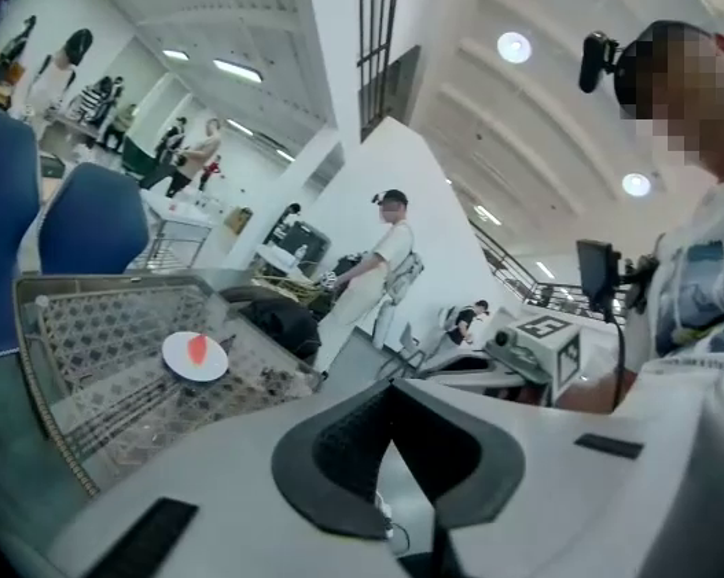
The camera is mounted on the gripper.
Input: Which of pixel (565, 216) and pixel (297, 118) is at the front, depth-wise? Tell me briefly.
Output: The closer one is pixel (297, 118).
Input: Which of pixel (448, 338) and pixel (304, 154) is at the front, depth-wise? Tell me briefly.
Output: The closer one is pixel (304, 154).
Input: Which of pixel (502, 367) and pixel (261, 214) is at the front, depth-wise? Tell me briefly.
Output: The closer one is pixel (502, 367).
